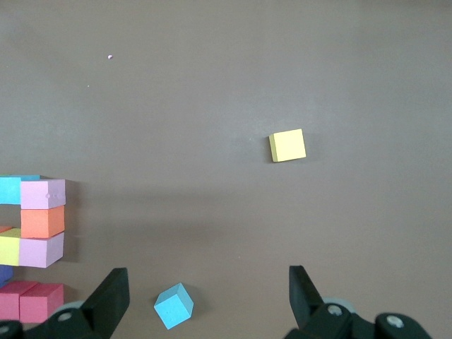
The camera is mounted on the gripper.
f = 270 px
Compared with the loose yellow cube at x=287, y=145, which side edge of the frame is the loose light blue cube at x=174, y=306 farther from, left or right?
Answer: Right.
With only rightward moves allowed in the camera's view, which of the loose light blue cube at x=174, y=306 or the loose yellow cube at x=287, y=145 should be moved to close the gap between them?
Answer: The loose light blue cube.
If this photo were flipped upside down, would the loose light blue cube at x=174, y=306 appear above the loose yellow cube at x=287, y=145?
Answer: Yes.
